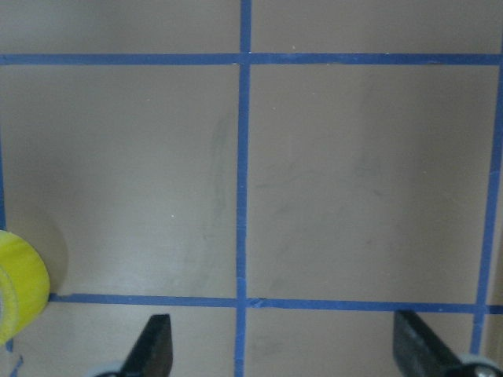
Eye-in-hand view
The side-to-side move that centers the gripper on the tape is 22.9 cm left.
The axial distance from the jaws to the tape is 17.9 cm.
